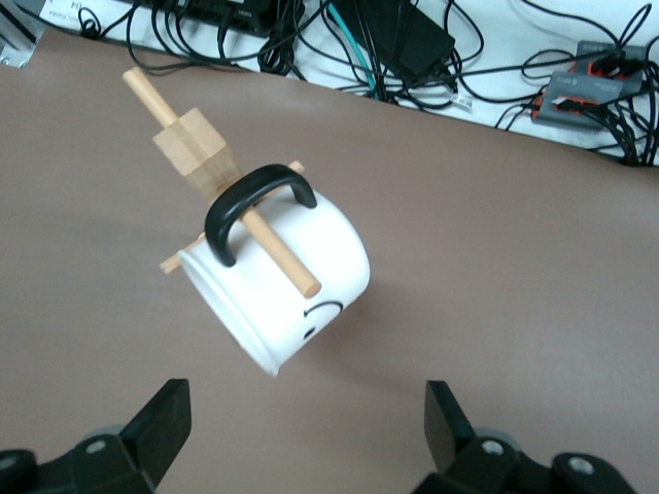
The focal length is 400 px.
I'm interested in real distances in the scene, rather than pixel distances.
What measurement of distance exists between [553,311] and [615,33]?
0.437 meters

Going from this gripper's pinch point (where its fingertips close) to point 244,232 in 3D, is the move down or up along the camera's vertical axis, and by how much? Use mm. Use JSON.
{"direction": "up", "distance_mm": 73}

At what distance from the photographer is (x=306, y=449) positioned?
47.0 centimetres

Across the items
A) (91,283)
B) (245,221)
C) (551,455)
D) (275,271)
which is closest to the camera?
(245,221)

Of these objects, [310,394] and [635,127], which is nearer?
[310,394]

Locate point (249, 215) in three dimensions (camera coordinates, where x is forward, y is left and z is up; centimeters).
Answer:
(19.3, 4.0, 1.7)

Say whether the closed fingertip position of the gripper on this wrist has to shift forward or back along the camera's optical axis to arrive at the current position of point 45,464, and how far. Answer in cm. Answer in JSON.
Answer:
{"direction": "back", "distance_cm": 5.8}

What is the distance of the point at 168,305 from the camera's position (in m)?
0.504

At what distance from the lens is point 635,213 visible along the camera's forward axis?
0.535 meters

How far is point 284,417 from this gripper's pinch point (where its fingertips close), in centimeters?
34.5

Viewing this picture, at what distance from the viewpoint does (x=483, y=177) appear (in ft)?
1.781

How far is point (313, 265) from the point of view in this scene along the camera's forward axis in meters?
0.220

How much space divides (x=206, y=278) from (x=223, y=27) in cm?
48.5

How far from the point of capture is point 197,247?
0.738 feet

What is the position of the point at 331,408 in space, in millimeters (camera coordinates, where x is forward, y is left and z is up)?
(480, 2, -189)

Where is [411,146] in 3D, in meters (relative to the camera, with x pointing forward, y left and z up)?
(0.550, -0.108, 0.145)

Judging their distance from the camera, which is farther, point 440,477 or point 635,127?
point 635,127

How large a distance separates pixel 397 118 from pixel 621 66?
305mm

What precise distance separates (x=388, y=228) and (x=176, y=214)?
28.2 cm

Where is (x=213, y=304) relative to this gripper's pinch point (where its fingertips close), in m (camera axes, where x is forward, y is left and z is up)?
(0.090, 0.066, 0.029)

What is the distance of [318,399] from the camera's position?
48.2cm

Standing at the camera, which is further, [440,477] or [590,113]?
[590,113]

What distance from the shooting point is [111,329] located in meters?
0.496

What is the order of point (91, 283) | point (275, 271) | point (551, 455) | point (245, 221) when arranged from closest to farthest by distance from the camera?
point (245, 221)
point (275, 271)
point (551, 455)
point (91, 283)

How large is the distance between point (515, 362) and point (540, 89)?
39.2 centimetres

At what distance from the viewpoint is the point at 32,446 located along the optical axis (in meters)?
0.467

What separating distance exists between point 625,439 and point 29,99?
2.957 ft
